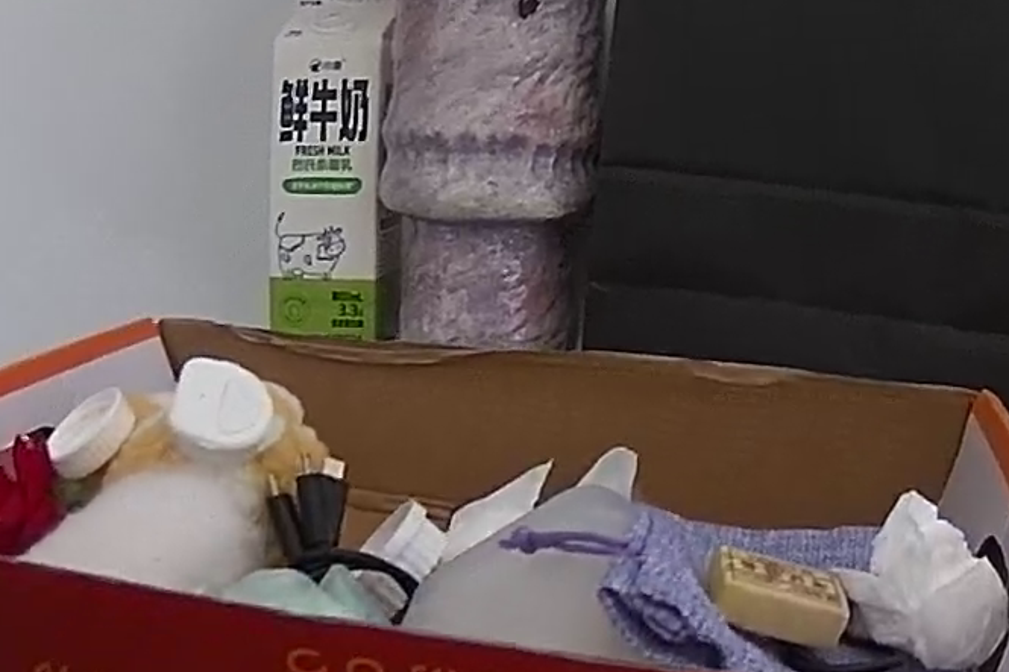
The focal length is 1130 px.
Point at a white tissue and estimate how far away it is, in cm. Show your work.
Location: (927, 598)
Endpoints: (888, 647), (970, 547)
Apparent size = √((970 - 888)² + (647 - 547)²) = 129 px
True size ≈ 3.3 cm
Depth = focal length × true size / apparent size = 1130 × 3.3 / 129 = 28.9 cm
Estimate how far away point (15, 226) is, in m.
0.85
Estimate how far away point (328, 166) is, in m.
0.65
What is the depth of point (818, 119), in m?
0.56
